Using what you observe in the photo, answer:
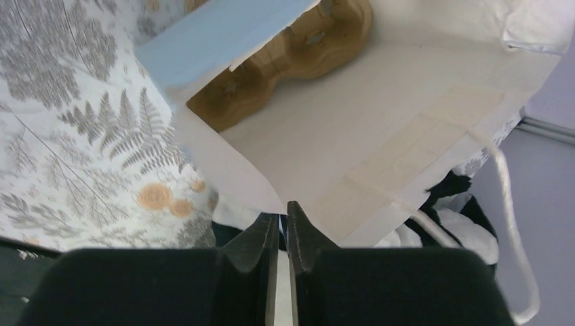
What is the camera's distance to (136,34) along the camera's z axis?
29.9 centimetres

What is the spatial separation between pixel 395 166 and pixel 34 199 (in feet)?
1.230

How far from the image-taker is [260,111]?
338 millimetres

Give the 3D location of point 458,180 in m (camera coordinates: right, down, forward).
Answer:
(0.384, 0.032, 0.658)

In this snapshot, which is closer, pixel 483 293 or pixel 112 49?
pixel 483 293

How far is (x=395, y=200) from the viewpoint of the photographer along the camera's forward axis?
6.95 inches

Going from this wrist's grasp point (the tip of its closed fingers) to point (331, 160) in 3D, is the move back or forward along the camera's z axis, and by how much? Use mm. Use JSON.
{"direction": "forward", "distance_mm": 71}

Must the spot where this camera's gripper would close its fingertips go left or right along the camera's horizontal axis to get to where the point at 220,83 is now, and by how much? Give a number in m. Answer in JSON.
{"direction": "left", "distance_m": 0.081}

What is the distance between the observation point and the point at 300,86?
1.080ft

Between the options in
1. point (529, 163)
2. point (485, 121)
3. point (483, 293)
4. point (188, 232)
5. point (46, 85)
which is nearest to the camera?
point (483, 293)

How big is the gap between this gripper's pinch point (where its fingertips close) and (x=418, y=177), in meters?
0.089

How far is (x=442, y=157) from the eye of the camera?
184 millimetres

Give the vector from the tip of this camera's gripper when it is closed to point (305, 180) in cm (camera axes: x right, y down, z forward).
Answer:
(1.4, -0.8, 6.6)

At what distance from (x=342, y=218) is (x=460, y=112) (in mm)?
115

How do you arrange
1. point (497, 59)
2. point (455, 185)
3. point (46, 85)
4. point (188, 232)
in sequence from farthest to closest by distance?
point (455, 185)
point (188, 232)
point (46, 85)
point (497, 59)

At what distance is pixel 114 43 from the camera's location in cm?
29.3

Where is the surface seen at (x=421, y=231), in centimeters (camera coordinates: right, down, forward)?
(23.6, 11.7, 51.6)

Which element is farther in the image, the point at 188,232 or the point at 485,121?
the point at 188,232

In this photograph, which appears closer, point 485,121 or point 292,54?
point 485,121

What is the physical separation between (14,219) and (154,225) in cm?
14.4

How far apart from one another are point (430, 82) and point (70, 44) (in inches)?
13.07

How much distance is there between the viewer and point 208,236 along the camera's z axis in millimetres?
446

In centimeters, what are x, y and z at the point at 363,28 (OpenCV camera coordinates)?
(8.2, -15.2, 32.2)

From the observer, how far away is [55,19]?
26.6cm

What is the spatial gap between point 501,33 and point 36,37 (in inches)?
15.40

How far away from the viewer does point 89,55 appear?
0.945ft

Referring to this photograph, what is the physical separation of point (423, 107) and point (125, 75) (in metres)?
0.295
